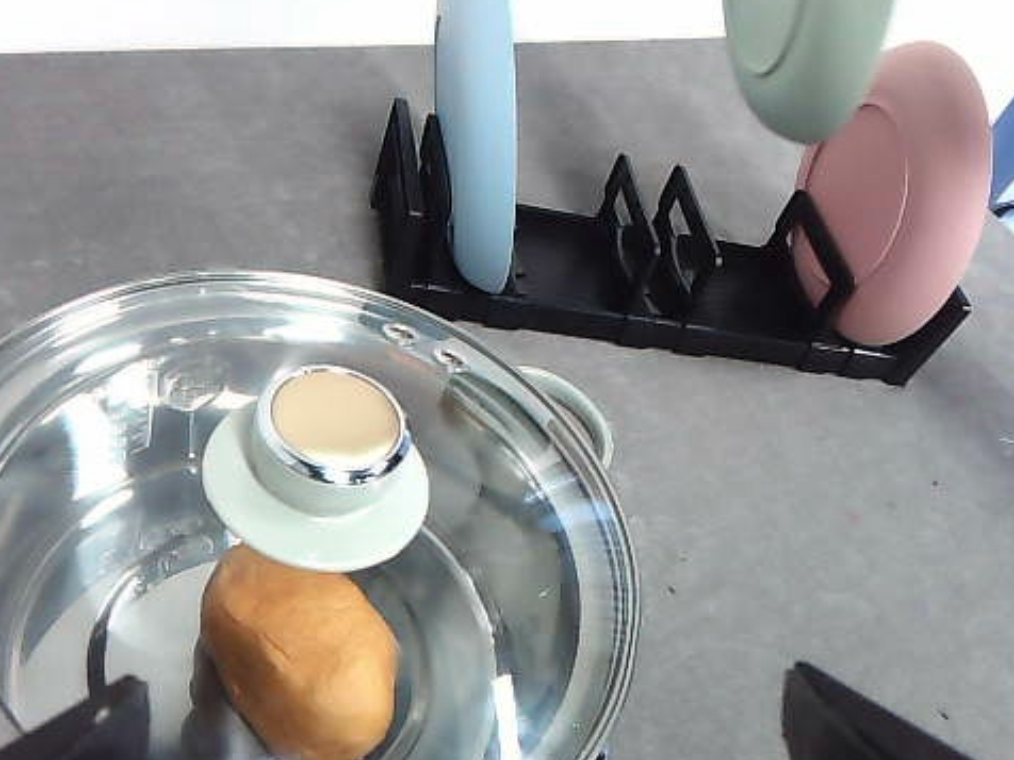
Is the x-value of the potato larger than that of the lid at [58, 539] in the image?
yes
A curtain drawn across the picture starting from the left side would cover which first, the lid or the potato?
the lid
In photo terms, if a rope tied to the pink plate at [895, 182] is pulled rightwards, does the pink plate at [895, 182] move away from the centre or toward the centre?
away from the centre
